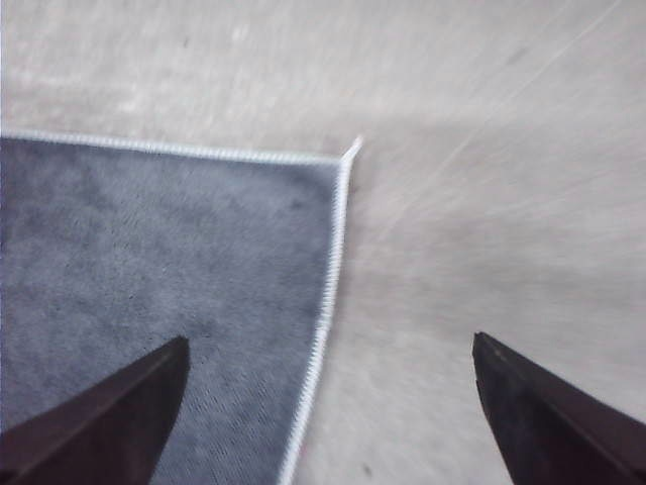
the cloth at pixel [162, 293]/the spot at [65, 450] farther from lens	The cloth at pixel [162, 293].
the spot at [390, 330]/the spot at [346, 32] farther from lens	The spot at [346, 32].
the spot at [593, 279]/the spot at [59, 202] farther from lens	The spot at [59, 202].
